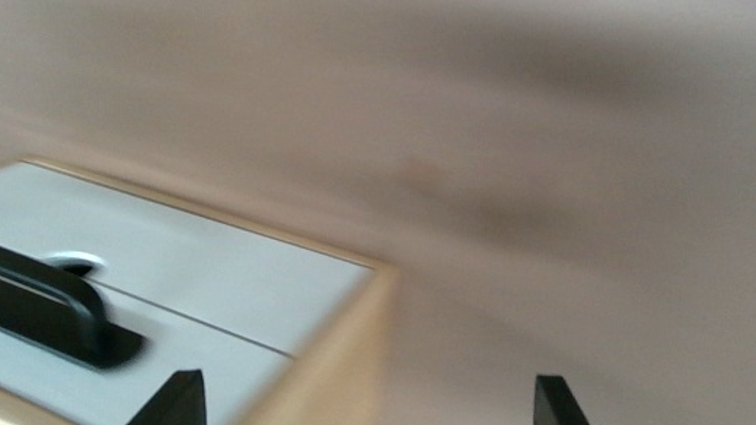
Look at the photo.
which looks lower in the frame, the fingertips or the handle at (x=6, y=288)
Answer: the fingertips
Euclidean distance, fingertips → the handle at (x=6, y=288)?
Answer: 22.3cm
